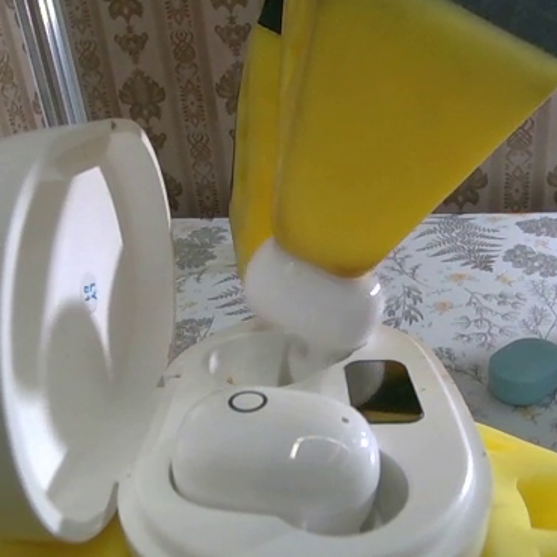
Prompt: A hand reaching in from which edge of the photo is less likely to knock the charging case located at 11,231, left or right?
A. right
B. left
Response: A. right

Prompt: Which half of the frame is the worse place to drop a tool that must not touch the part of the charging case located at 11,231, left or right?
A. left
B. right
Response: A. left

